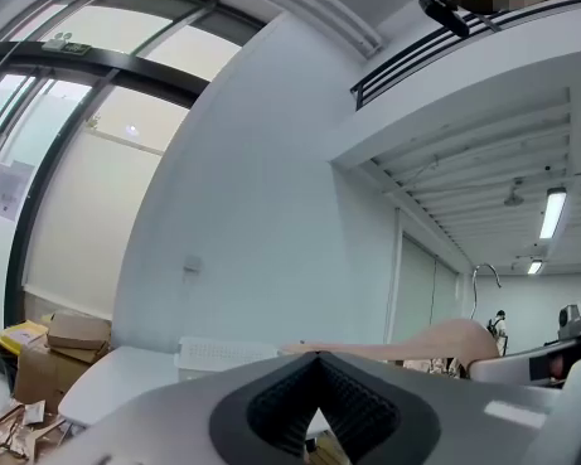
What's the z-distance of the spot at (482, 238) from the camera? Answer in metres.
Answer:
2.599 m
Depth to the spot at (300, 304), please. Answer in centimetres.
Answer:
132.3 cm
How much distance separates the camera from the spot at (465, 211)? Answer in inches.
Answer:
84.2 in
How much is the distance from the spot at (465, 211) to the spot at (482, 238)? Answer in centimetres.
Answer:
125.7 cm
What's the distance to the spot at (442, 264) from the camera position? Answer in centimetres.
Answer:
342.1 cm
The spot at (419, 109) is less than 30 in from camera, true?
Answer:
no
